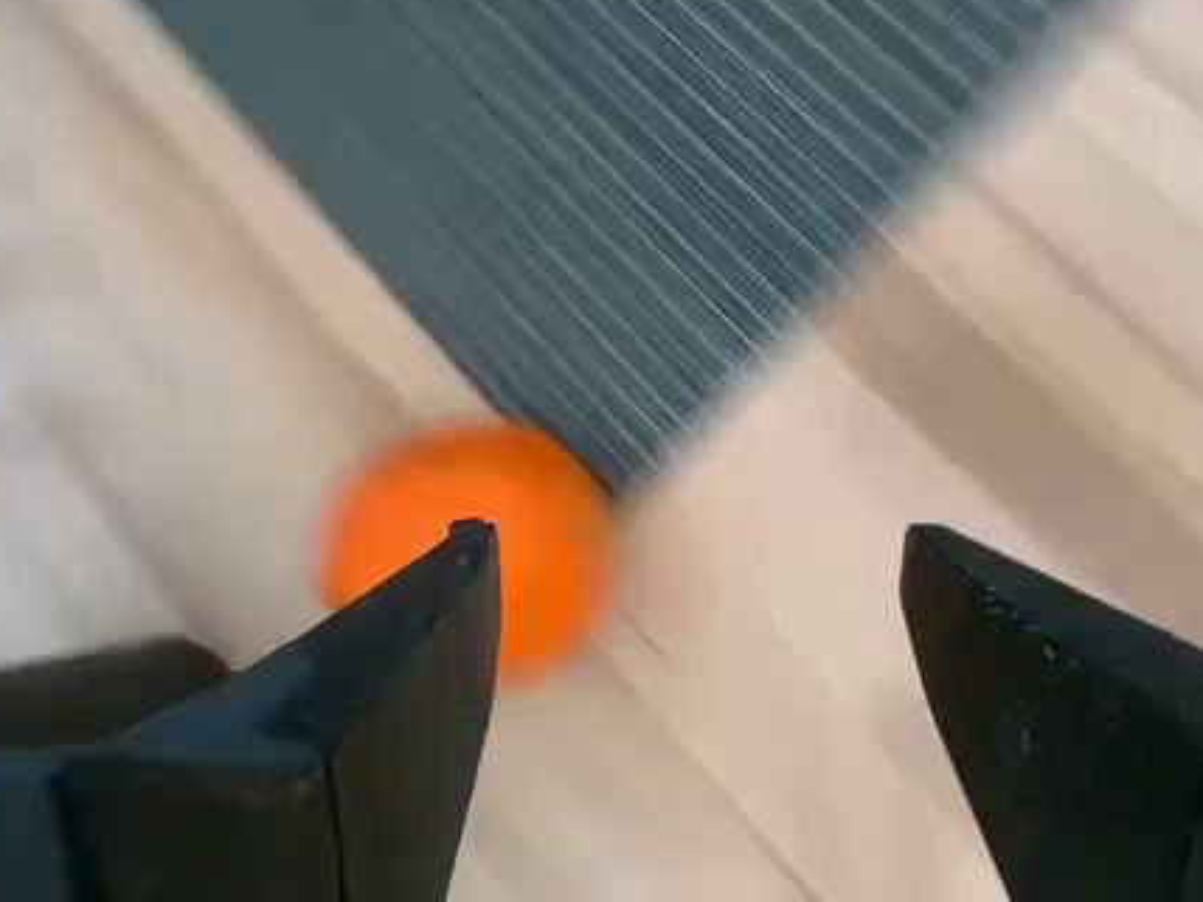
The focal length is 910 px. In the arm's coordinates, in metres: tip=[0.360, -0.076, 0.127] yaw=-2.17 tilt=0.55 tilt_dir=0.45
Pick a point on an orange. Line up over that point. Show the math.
Orange: at (552, 543)
Spot straight below the gripper: (919, 436)
Gap right in the picture ≈ -0.073 m
Gap up in the picture ≈ -0.023 m
Picture right, in the arm's axes = (cos(yaw), sin(yaw)) = (cos(-2.17), sin(-2.17)) = (-0.564, -0.826)
Picture up, in the arm's axes = (-sin(yaw), cos(yaw)) = (0.826, -0.564)
Move = gap right · picture right + gap up · picture up = -0.073 · (-0.564, -0.826) + (-0.023) · (0.826, -0.564) = (0.022, 0.073) m
Target = tip + move = (0.360, -0.076) + (0.022, 0.073) = (0.382, -0.003) m
Length of the move = √(0.022² + 0.073²) = 0.076 m
Lined up before the move (within 0.02 m)? 0.076 ≥ 0.02, so no
